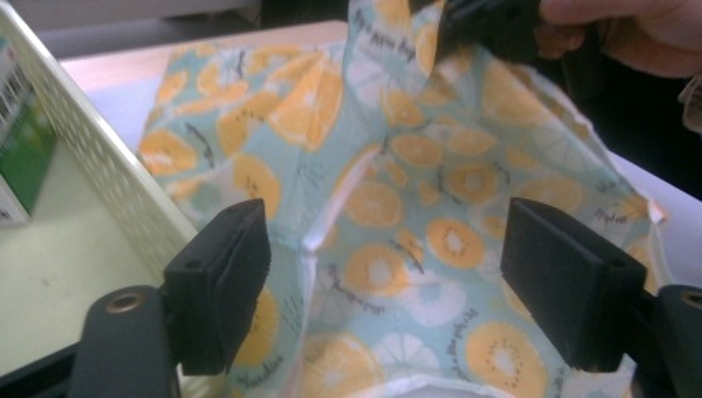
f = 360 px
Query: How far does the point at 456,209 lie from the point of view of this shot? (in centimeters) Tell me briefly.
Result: In this image, the depth of the point at 456,209 is roughly 27.3 centimeters.
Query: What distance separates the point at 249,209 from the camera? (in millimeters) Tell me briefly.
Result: The camera is separated from the point at 249,209 by 90 millimeters.
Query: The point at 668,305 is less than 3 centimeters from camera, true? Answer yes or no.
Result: No.
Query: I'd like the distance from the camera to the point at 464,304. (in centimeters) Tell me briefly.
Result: The distance from the camera to the point at 464,304 is 23.6 centimeters.
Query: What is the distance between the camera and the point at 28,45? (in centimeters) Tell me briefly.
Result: Measured from the camera, the point at 28,45 is 21.2 centimeters away.
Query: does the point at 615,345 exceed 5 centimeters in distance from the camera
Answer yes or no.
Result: Yes.
